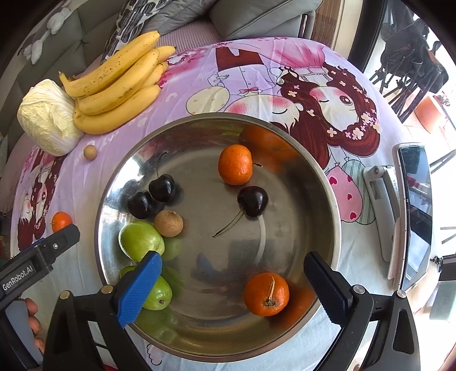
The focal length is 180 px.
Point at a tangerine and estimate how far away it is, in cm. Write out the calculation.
Pixel: (235, 160)
Opposite edges: (235, 144), (235, 185)
Span in the image = 185 - 144 = 41 px
Physical span: about 3.6 cm
Distance from the camera = focal length * physical span / span in the image = 180 * 3.6 / 41 = 15.8 cm
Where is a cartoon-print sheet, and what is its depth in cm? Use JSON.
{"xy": [293, 84], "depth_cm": 20.2}
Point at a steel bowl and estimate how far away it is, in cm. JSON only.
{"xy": [206, 324], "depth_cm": 13.4}
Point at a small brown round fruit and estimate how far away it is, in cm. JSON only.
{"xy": [168, 222], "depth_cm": 14.7}
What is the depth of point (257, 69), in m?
0.224
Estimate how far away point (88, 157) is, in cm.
19.9
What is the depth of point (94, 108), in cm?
18.0
